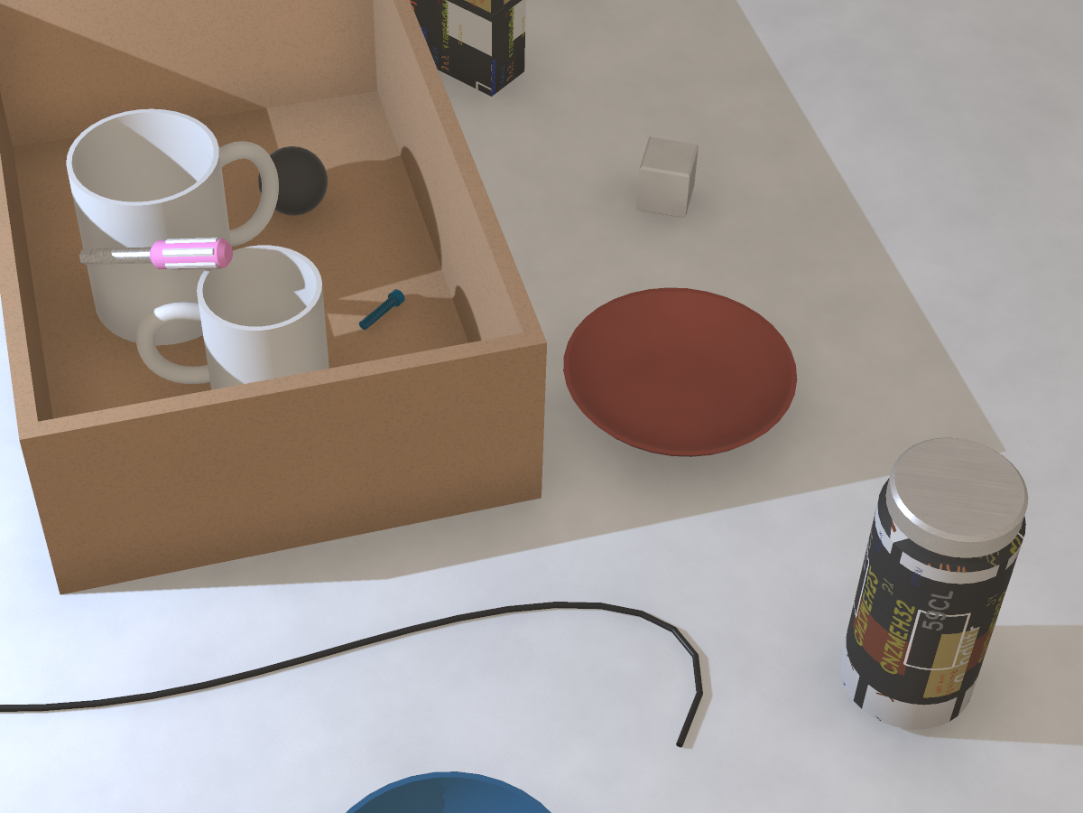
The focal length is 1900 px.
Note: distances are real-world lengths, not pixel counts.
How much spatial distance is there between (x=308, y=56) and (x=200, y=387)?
271 mm

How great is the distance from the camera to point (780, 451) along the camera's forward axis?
106.8 centimetres

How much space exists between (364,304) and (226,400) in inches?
8.99

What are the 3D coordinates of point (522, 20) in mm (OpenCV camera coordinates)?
(-13, -257, 1265)

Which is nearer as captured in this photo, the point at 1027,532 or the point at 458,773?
the point at 458,773

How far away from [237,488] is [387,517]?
0.292ft

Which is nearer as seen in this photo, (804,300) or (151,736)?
(151,736)

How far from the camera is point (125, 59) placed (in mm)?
1205

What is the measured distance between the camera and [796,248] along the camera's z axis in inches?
46.61

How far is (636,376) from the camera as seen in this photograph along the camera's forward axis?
3.607ft

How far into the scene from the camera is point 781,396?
1.070m

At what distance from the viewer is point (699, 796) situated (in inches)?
35.97

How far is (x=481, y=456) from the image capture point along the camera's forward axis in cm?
100.1

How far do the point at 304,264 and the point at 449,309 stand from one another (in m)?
0.124

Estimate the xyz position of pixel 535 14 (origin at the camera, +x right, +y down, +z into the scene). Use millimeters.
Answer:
(-4, -277, 1346)

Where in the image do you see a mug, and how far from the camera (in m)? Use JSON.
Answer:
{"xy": [251, 302], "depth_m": 1.069}

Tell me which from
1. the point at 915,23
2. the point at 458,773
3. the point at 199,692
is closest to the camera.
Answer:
the point at 458,773

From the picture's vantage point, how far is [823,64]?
4.313 ft

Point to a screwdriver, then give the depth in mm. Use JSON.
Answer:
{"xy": [167, 254], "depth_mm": 1024}
